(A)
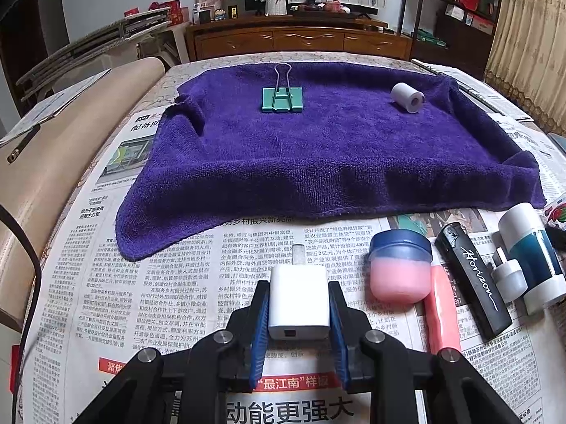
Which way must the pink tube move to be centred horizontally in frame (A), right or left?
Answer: left
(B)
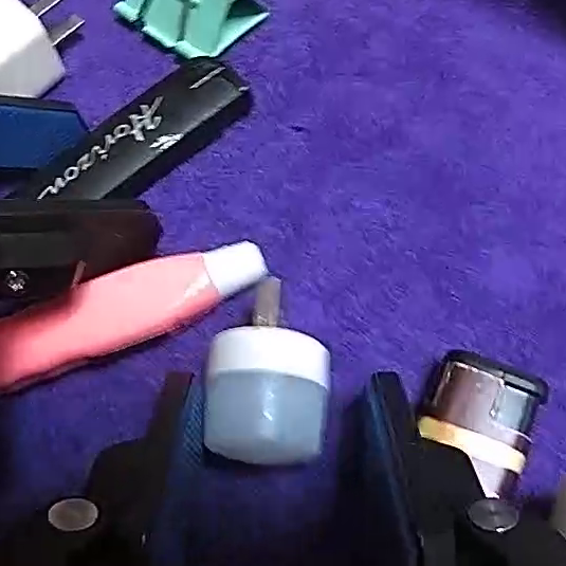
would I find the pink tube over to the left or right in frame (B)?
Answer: left
